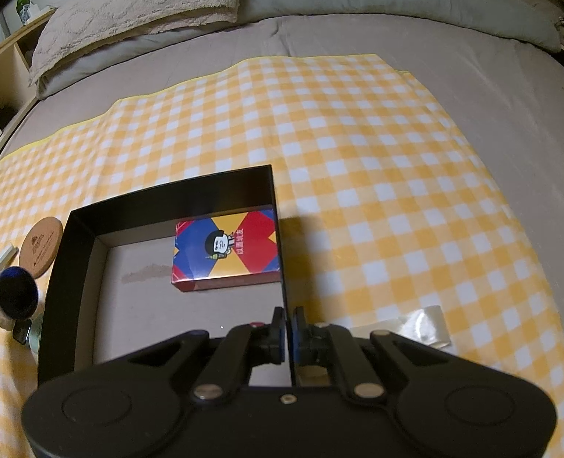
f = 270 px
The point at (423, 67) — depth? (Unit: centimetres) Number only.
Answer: 40.8
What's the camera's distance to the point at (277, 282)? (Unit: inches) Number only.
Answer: 8.6
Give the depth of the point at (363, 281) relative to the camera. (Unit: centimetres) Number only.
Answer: 21.2
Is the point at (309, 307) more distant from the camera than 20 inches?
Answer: Nope
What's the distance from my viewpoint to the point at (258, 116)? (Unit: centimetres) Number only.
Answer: 33.6
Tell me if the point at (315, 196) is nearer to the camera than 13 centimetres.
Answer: Nope
